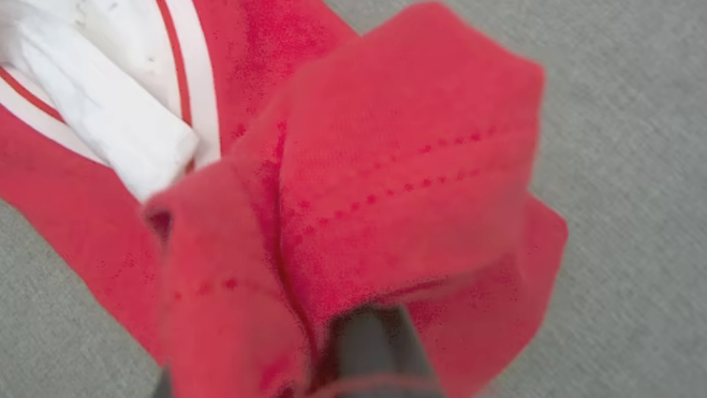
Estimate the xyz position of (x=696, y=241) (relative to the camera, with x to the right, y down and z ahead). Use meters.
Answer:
(0.130, 0.016, 0.217)

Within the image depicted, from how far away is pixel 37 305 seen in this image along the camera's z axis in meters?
0.212

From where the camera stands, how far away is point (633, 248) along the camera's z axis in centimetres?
21.5

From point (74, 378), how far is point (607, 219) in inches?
8.77

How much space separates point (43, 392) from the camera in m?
0.212

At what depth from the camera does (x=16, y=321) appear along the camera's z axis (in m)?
0.213

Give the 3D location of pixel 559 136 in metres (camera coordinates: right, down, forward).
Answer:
(0.082, -0.026, 0.221)

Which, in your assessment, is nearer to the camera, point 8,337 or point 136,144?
point 136,144

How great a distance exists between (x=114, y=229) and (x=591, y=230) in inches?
7.32

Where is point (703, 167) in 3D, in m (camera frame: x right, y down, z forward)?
(0.138, -0.013, 0.223)

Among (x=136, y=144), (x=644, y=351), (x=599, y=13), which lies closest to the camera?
(x=136, y=144)

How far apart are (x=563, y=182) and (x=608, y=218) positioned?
0.021m

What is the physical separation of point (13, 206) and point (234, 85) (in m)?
0.106

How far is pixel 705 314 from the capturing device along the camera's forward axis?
21.2 cm

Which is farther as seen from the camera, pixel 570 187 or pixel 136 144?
pixel 570 187

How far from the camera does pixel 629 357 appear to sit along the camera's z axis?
0.207m

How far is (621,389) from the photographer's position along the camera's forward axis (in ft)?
0.673

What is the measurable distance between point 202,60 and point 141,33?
3.0cm

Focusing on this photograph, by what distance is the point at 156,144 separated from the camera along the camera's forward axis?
0.597 ft

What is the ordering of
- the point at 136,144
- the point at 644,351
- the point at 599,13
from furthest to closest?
1. the point at 599,13
2. the point at 644,351
3. the point at 136,144

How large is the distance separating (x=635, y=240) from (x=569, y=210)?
27 millimetres

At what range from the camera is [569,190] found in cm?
21.7
